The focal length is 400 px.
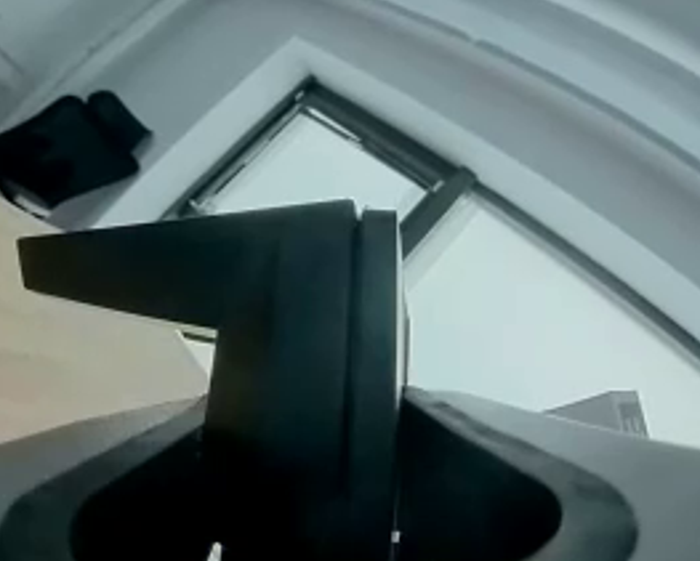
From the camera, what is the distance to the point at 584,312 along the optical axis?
146.7cm

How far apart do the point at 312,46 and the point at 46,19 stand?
1523 mm

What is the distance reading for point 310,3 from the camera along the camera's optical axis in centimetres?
167.5

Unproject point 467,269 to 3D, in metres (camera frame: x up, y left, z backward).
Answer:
(0.035, -0.464, -1.596)

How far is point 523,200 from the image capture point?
1481 mm

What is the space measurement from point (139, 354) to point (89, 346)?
141 mm

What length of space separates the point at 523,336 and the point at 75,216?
192.8 centimetres

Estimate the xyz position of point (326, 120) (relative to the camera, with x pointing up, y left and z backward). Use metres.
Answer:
(0.764, 0.106, -1.822)

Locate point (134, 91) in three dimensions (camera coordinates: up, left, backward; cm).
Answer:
(95.3, 111.6, -173.9)

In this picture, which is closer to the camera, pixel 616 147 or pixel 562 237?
pixel 616 147

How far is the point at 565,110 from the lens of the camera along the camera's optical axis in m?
1.30

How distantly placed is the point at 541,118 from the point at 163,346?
1398mm

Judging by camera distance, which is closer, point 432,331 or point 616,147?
point 616,147

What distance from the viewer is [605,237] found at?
1.28 meters

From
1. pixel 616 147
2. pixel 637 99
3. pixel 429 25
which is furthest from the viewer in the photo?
pixel 429 25

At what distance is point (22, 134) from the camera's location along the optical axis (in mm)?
1254

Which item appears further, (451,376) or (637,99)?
(451,376)

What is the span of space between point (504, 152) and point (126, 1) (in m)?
2.25

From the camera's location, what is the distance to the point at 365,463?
0.08 m

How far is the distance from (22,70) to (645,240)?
2.97 m

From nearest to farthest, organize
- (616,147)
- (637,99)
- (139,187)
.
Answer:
(637,99)
(616,147)
(139,187)

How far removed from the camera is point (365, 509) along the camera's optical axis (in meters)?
0.08

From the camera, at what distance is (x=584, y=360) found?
56.36 inches
